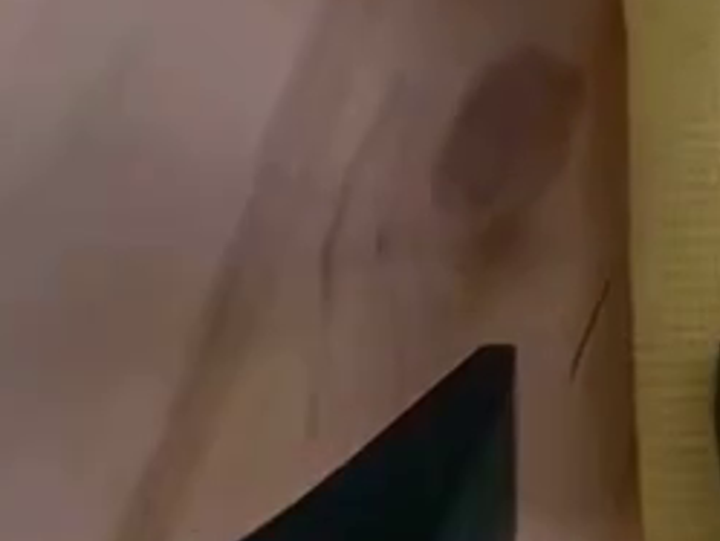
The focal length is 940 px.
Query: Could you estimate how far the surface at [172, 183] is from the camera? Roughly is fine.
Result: 5 inches
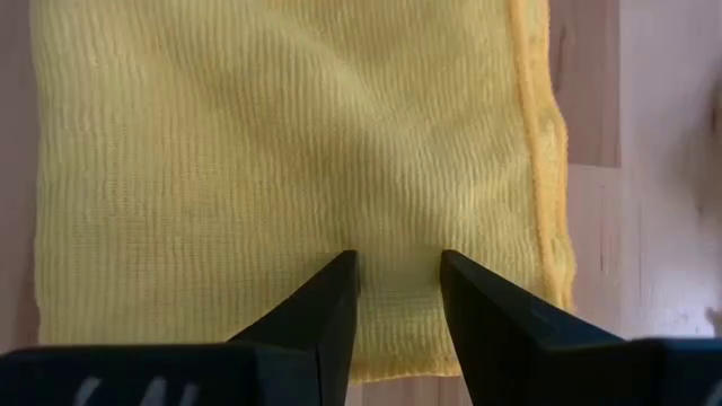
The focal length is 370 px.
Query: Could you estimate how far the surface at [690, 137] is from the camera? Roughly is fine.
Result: 5 inches
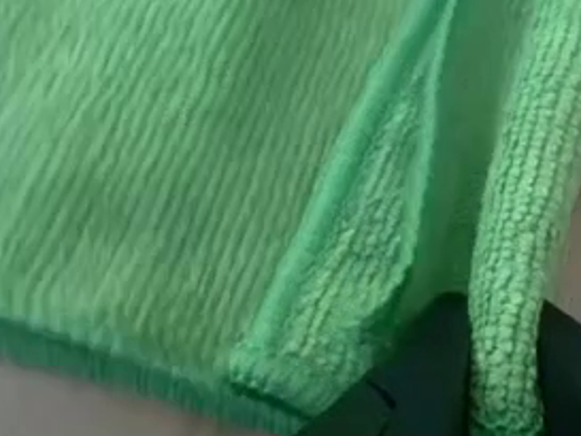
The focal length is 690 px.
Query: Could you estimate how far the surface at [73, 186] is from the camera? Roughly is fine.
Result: 4 inches
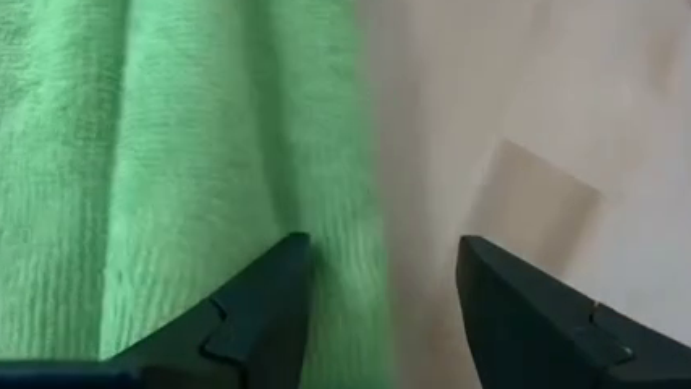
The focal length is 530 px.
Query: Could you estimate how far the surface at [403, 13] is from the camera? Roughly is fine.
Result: 5 inches
